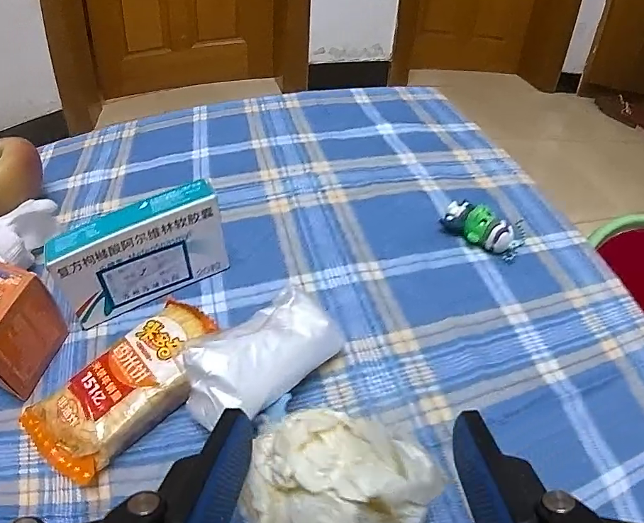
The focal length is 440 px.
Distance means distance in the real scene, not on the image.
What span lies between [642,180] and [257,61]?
170.0 cm

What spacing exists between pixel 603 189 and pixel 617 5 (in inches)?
48.73

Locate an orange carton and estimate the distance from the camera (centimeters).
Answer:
(4, 330), 15.7 centimeters

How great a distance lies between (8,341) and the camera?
0.16 metres

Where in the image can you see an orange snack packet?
(121,391)

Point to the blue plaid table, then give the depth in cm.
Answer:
(433,291), 22.6 cm

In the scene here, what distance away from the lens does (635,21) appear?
1.66 metres

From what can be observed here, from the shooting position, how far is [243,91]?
1700mm

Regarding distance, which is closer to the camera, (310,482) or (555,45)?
(310,482)

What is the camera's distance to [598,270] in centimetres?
24.1

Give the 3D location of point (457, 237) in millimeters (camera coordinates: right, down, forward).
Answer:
(82, -15, 257)

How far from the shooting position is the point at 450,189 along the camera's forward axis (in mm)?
292

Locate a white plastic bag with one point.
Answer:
(263, 362)

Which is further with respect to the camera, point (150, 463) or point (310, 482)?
point (150, 463)

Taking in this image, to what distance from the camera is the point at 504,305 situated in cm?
21.9

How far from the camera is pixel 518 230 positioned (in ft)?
0.87

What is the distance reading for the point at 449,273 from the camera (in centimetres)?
23.5

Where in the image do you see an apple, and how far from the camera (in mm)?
[1,178], 233 mm

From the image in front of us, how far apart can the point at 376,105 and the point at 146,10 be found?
5.326 ft

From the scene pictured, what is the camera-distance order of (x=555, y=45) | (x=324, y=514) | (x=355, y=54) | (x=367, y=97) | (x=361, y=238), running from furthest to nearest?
(x=555, y=45) → (x=355, y=54) → (x=367, y=97) → (x=361, y=238) → (x=324, y=514)

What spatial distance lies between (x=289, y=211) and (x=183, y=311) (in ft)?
0.34

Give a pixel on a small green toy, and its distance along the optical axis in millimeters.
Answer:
(479,224), 245 millimeters

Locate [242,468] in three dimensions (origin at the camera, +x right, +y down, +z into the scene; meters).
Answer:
(-0.022, 0.053, 0.104)
